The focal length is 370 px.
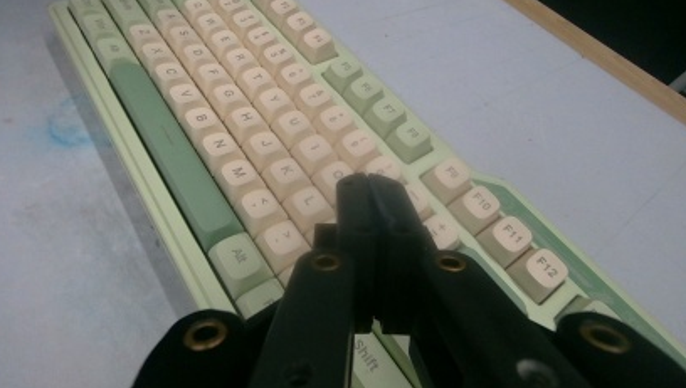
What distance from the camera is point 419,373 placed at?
0.074 meters

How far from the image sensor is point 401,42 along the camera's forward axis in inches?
11.84

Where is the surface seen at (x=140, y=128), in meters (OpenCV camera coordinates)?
(-0.096, -0.031, 0.171)

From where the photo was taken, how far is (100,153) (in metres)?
0.188

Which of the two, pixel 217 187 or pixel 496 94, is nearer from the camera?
pixel 217 187

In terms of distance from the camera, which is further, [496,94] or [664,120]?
[664,120]

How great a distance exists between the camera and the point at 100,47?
19.1 centimetres

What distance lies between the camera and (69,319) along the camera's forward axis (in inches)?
5.58

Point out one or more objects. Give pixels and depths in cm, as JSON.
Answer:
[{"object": "long green space bar", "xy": [162, 136], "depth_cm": 16.6}]

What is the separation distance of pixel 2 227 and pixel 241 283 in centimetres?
11.5

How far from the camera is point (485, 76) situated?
29.6 cm

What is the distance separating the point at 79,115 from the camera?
0.654 feet

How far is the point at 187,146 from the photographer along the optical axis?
0.167 metres

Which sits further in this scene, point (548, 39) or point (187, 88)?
point (548, 39)

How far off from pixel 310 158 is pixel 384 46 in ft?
0.547

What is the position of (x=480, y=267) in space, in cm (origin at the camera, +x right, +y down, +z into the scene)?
(2.7, 1.5, 7.3)

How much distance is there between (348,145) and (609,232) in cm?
17.3

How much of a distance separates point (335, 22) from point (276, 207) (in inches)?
8.18
